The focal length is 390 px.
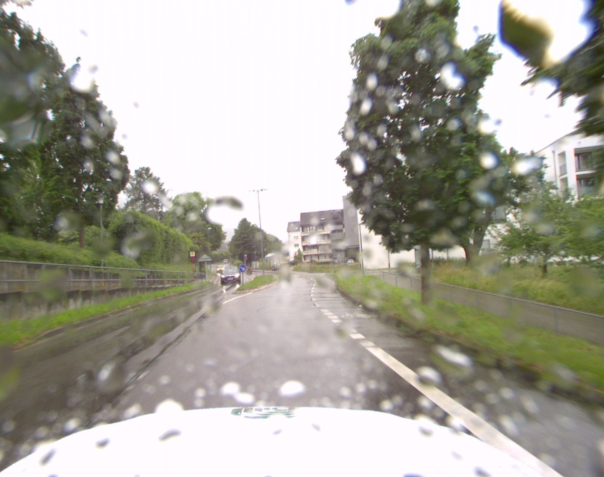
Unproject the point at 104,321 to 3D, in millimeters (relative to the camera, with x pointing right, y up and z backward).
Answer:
(-6502, -2695, -12083)

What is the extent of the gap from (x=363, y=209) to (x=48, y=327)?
32.4 ft

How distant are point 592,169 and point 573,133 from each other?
618 millimetres

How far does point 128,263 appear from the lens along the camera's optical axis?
2357 cm

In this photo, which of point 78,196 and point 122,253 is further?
point 122,253

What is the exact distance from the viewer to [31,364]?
8.36 meters

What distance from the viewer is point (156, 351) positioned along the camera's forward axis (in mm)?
6944

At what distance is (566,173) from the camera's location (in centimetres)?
5011

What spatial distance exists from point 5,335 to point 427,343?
909 centimetres

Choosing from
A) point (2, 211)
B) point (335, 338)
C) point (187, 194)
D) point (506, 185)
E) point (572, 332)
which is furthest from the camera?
point (187, 194)

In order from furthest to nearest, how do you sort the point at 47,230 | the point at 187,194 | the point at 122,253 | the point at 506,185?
the point at 187,194
the point at 506,185
the point at 122,253
the point at 47,230

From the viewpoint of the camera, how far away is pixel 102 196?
20.0 metres

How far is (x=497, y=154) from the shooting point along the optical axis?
12.2 meters

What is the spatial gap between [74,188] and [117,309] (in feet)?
37.5

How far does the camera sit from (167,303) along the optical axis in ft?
65.9

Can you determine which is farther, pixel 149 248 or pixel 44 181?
pixel 149 248

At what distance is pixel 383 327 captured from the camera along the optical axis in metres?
9.37

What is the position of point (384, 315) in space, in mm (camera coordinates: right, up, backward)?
(2172, -2107, -11060)

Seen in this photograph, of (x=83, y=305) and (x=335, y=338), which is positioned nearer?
(x=335, y=338)

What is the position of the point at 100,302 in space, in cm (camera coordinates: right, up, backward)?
(-796, -248, -1445)

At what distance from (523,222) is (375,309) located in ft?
55.0

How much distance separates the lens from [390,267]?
4780 centimetres

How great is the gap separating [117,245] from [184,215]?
45793 millimetres
